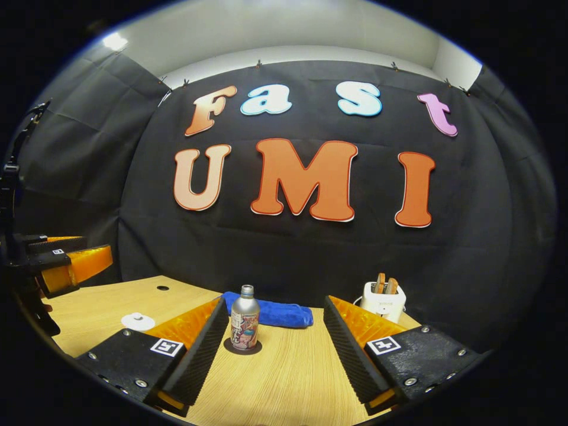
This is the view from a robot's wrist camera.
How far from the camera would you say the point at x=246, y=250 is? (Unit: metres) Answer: 0.559 m.
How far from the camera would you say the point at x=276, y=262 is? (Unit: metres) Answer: 0.536 m.
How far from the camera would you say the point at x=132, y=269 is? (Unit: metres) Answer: 0.599 m.
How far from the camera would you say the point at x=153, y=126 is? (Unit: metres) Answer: 0.757 m.
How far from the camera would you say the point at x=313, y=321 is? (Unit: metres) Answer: 0.401 m.
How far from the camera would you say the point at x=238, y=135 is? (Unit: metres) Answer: 0.619 m.
